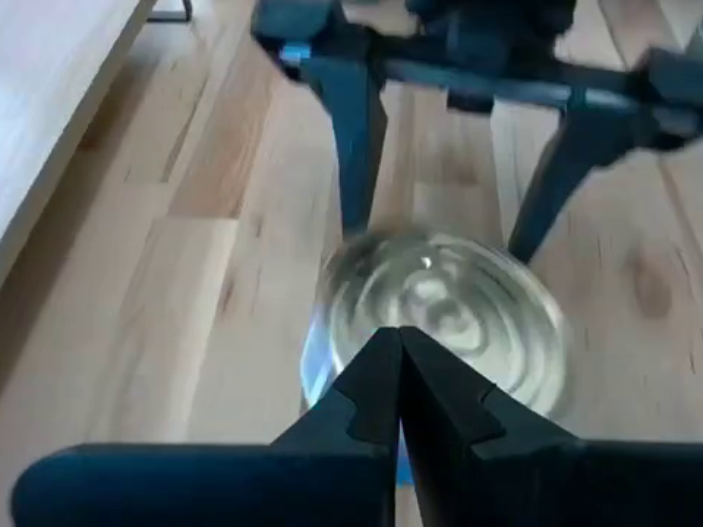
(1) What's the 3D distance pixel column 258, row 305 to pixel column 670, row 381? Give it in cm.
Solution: around 17.6 centimetres
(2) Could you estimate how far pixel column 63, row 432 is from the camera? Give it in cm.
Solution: around 18.5 centimetres
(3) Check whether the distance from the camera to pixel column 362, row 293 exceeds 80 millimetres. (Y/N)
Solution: Y
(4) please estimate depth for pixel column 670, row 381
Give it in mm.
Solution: around 189 millimetres
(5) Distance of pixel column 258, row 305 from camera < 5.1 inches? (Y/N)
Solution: N
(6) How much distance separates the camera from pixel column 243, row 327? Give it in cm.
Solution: around 20.8 centimetres
